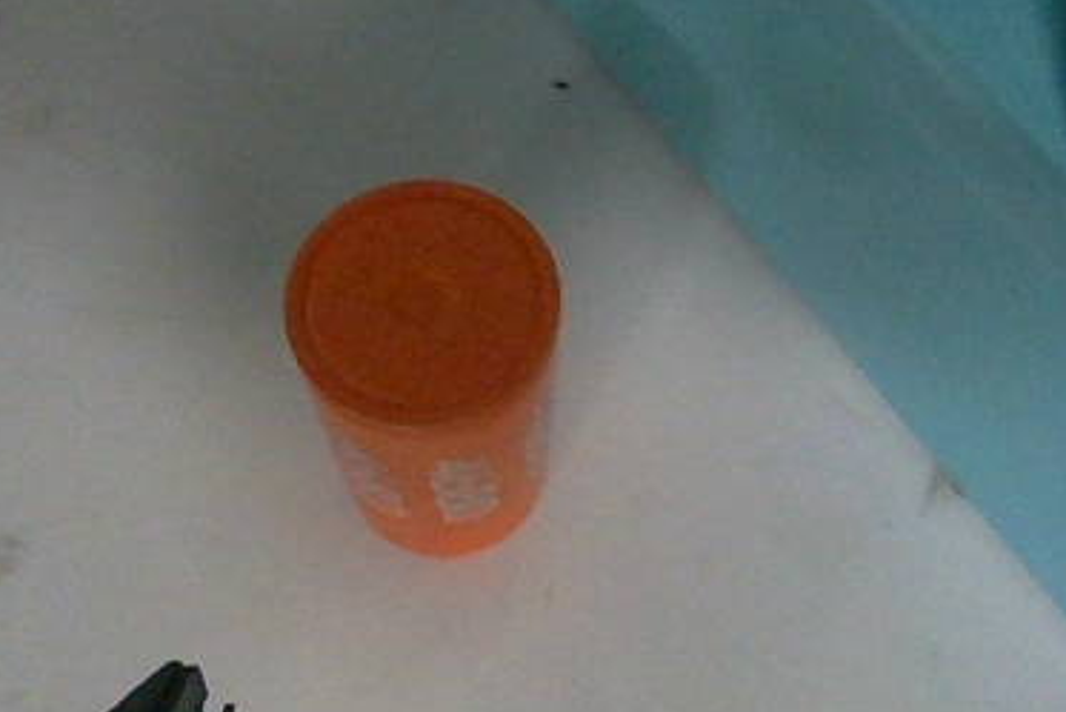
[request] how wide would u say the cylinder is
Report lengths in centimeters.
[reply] Looks like 4.0 cm.
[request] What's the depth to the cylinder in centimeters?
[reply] 18.2 cm from the camera.
